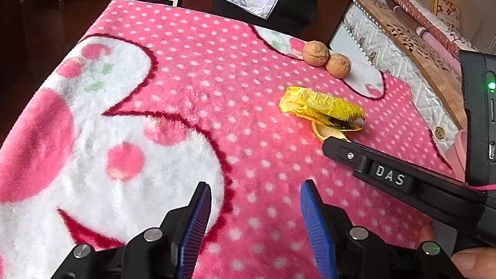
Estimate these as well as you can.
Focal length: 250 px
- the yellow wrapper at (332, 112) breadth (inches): 1.1
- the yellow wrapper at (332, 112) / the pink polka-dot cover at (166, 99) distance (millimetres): 153
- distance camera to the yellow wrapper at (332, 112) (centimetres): 22.8
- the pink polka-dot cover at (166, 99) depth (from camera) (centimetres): 20.9
